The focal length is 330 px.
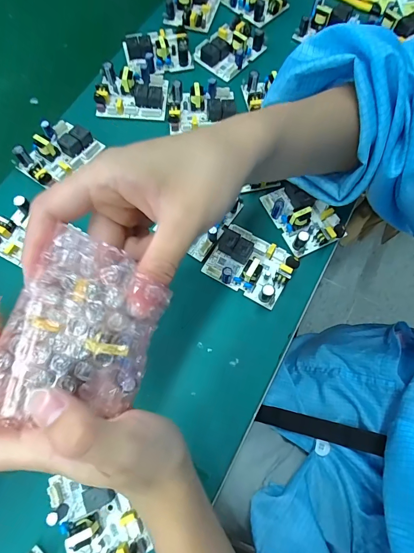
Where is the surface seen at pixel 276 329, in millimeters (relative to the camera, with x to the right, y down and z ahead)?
(68, 52, 321)

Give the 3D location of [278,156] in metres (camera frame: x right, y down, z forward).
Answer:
(0.050, -0.082, 0.234)

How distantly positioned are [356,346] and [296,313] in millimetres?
188

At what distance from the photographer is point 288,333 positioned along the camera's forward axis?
319 millimetres

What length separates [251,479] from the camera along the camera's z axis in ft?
1.237

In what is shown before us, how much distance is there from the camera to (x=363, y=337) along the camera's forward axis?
479mm

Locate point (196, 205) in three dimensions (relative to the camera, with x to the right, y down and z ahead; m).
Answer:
(-0.005, -0.037, 0.177)

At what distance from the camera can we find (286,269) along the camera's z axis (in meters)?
0.324

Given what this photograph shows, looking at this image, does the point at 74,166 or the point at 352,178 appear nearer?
the point at 352,178

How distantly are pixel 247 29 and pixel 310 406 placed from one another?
0.504 m

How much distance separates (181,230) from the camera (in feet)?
0.588

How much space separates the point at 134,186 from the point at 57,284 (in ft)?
0.211

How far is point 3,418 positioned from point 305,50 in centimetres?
37.1

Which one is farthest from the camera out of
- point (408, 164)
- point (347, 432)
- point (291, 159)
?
point (347, 432)

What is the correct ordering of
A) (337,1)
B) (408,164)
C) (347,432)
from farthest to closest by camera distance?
1. (337,1)
2. (347,432)
3. (408,164)

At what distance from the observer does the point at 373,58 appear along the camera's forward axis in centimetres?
25.2

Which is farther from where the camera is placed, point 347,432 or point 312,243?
point 347,432

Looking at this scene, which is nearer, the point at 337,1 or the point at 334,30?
the point at 334,30

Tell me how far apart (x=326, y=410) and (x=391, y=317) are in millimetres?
865

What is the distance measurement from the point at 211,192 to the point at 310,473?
367mm

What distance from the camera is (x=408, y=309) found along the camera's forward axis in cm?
114.4

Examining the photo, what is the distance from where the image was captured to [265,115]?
0.208m

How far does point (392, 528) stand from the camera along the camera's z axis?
0.285 metres
